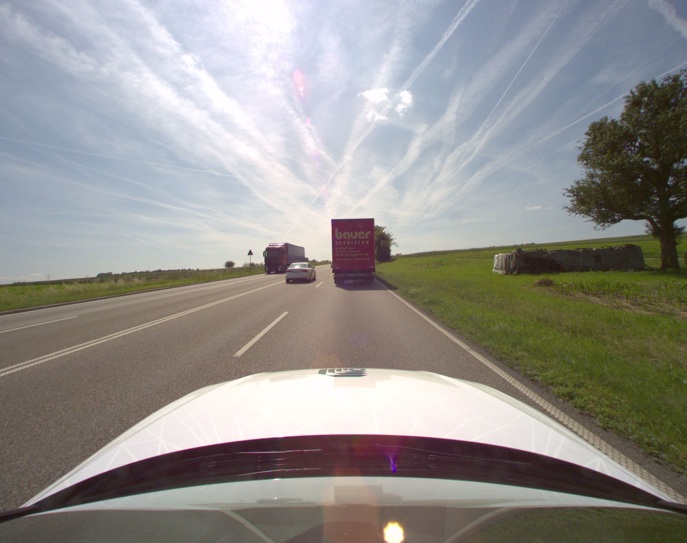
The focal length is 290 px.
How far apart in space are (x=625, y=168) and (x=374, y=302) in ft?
63.6

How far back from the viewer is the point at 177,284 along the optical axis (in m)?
20.1

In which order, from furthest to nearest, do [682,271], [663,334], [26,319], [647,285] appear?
[682,271] → [647,285] → [26,319] → [663,334]

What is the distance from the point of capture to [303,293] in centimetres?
1327

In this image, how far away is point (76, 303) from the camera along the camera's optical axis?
12.1 m

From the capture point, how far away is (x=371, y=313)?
8263 mm

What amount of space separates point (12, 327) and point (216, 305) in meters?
4.90

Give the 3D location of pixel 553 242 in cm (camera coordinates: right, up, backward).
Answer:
(4995, 686, -7035)

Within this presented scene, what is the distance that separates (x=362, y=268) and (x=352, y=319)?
9816mm

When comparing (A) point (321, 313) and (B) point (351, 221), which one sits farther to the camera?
(B) point (351, 221)

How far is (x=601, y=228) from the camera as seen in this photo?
2260 centimetres

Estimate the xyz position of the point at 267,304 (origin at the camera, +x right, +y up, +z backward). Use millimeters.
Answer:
(-2692, -1131, -10221)

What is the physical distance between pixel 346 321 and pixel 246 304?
4.68 metres

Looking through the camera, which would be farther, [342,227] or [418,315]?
[342,227]

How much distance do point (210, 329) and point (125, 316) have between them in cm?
398

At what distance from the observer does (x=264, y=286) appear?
56.8 ft

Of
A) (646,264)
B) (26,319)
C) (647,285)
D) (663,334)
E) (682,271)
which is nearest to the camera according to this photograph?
(663,334)

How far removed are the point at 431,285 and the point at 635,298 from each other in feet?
25.3

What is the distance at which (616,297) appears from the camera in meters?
11.2

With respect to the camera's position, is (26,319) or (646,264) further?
(646,264)

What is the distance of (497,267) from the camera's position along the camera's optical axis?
23556mm

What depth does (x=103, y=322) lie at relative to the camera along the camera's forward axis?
7.69 metres

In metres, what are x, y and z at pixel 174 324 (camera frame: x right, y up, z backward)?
(-4.18, -1.28, -7.19)
